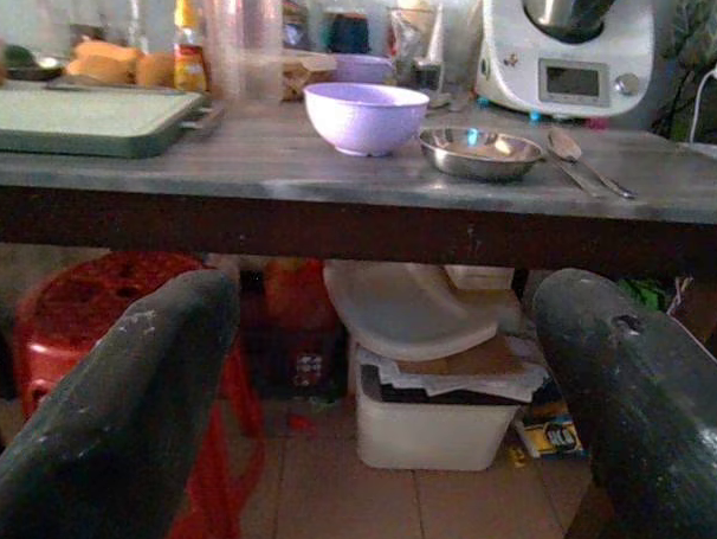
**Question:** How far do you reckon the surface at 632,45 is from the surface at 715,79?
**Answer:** 18.4 cm

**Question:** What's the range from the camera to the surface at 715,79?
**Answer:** 85.4 cm

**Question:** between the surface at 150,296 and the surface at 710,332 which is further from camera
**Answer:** The surface at 710,332

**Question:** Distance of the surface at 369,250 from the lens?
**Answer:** 47.8 cm

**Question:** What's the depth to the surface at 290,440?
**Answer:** 99.8 cm

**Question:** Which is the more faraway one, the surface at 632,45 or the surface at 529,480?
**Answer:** The surface at 529,480

